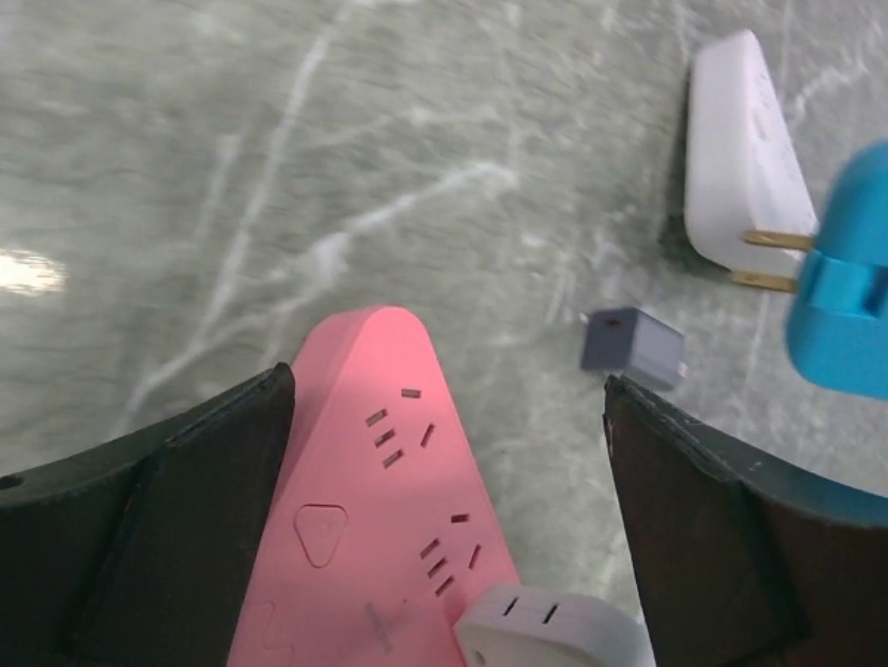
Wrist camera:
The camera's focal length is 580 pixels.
If the image were flipped so that up becomes down, which side of the pink triangular socket block at pixel [381, 545] would the white adapter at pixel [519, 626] be on, right or left?
Answer: right
Splitting the image with a vertical line between the white adapter and the pink triangular socket block at pixel [381, 545], is the white adapter in the right or left part?
Answer: right
